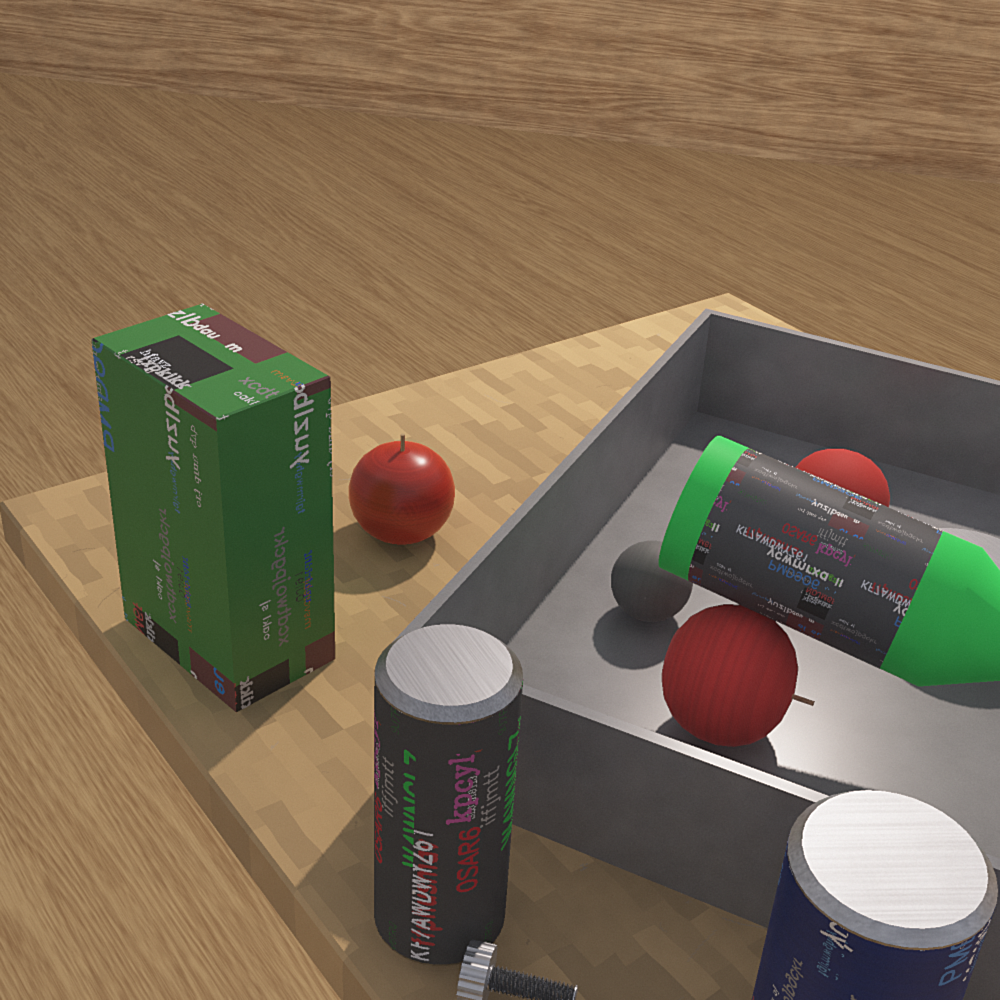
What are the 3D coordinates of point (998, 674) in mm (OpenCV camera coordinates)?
(215, 75, 601)

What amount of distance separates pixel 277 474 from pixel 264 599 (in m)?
0.07

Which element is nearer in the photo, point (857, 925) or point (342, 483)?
point (857, 925)

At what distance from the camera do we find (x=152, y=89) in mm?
3861

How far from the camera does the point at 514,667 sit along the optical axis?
497 mm

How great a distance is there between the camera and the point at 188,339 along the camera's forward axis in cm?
63.7

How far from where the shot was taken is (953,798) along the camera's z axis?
0.64m

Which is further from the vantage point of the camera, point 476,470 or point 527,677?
point 476,470

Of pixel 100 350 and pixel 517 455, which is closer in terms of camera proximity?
pixel 100 350

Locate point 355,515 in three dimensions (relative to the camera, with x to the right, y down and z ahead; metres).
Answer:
(-0.080, 0.009, 0.777)

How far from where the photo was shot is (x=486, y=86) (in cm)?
367.7

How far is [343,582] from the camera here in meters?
0.76

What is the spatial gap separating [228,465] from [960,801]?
36.2 cm

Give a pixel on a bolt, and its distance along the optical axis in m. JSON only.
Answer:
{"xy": [503, 980], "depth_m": 0.527}

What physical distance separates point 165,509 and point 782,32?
3170 millimetres

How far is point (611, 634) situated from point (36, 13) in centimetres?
363.4

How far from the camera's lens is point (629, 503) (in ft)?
2.74

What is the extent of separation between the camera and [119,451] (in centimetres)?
65.5

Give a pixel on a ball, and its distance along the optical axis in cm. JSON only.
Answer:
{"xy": [647, 584], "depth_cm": 71.1}
